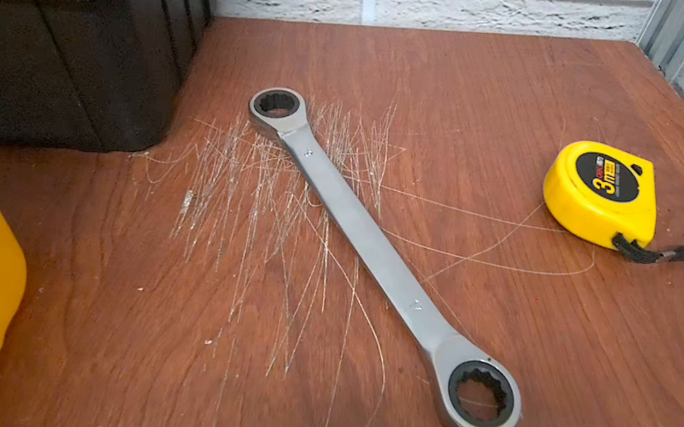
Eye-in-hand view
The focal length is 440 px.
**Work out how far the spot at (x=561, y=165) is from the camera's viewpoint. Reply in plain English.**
243 millimetres.

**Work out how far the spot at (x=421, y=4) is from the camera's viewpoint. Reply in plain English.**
401 millimetres.

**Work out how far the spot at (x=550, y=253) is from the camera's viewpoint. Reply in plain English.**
228 millimetres.

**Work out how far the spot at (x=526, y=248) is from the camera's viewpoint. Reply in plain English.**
230 millimetres.

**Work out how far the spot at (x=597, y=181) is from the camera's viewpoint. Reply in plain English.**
237 millimetres.

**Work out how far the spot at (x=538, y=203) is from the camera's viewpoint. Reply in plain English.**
251 millimetres.

